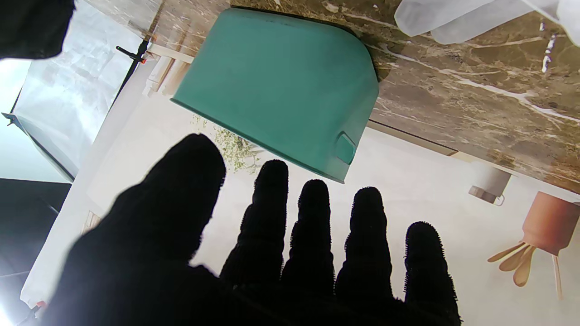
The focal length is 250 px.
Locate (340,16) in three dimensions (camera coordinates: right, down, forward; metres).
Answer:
(0.046, -0.148, 0.242)

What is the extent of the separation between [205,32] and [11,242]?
10.271ft

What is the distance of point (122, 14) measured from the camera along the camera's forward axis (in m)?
0.632

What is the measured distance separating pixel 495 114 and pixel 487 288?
14.73 inches

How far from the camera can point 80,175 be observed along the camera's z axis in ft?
3.359

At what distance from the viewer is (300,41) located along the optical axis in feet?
0.859

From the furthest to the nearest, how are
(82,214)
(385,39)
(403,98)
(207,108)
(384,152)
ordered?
(82,214), (384,152), (403,98), (207,108), (385,39)

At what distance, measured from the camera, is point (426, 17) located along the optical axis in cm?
18.5

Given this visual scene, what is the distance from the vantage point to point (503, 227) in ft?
1.569

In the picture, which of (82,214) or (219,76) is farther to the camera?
(82,214)

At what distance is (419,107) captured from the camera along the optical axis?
1.186 ft

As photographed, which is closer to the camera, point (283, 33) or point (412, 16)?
point (412, 16)

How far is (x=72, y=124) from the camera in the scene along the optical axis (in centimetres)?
172.7

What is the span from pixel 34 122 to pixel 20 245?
125.1 centimetres

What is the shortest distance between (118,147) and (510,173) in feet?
4.034

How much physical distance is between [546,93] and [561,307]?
17.86 inches

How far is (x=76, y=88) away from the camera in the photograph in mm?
1778

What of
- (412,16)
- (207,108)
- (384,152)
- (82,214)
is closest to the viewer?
(412,16)

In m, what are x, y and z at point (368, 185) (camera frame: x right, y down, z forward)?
(0.179, 0.045, 0.591)

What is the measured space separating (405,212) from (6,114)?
3.054m

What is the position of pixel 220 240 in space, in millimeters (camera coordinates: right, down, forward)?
(-216, 218, 737)

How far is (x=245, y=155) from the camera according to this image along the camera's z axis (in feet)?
2.440

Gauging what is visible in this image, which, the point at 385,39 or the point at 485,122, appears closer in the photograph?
the point at 385,39
